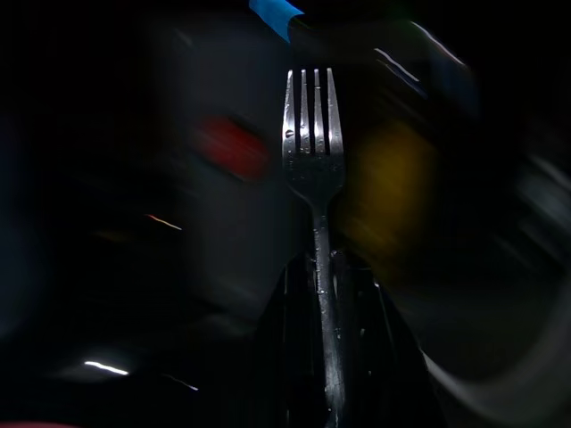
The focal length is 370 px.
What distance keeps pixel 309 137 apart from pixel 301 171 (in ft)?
0.045

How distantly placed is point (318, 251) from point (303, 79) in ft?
0.231

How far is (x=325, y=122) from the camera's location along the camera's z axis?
0.127 metres

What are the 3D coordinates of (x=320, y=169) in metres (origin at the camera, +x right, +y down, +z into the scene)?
(0.011, -0.014, 0.119)

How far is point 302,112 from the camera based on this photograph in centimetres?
13.0

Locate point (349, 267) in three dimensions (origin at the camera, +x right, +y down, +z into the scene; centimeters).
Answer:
(1.6, 1.4, 9.2)

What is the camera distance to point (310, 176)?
0.118m

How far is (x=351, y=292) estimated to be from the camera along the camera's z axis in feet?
0.281

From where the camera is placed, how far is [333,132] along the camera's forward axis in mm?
125

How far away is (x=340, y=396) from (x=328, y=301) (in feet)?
0.071

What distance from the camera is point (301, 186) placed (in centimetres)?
11.7

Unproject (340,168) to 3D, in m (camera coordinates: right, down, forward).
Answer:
(0.017, -0.015, 0.119)

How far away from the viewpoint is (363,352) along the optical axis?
0.075 meters

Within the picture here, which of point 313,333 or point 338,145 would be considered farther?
point 338,145

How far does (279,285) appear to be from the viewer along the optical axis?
0.300ft

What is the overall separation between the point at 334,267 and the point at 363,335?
0.022m

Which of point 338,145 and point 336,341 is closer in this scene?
point 336,341

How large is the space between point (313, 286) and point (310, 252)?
0.048ft

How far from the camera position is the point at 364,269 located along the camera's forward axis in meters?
0.090
